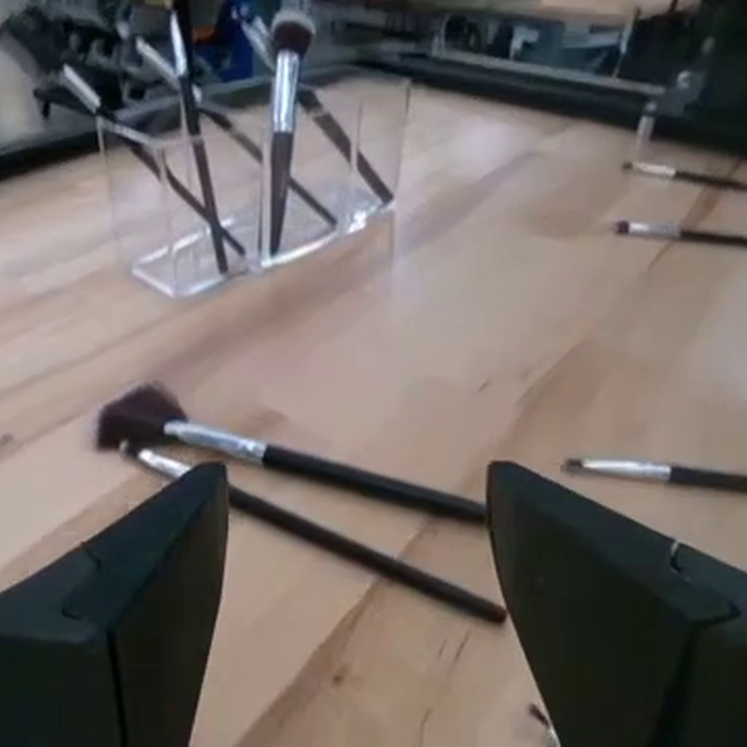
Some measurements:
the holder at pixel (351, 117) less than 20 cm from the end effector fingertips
no

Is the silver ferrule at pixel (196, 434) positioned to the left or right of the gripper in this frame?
left

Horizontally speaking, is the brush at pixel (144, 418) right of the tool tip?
no

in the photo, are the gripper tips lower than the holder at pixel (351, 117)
yes

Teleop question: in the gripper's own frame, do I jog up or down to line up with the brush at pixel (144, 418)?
down

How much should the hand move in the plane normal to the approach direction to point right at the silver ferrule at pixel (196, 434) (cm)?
left 5.0, down 5.1

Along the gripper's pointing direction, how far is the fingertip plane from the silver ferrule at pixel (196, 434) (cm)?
13.5

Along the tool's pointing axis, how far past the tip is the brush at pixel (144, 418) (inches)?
5.7

